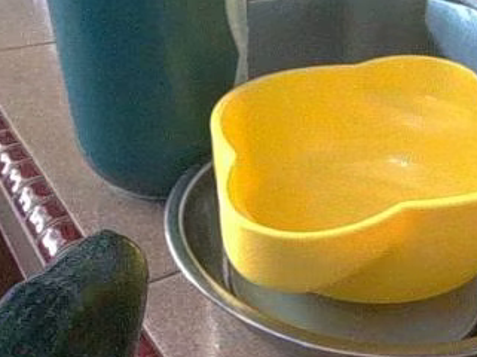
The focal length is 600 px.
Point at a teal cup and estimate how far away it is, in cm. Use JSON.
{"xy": [144, 63], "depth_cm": 22.8}
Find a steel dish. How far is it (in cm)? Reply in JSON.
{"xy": [321, 326], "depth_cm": 18.3}
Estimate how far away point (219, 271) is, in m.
0.197
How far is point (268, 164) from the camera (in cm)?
22.8
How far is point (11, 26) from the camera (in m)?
0.468
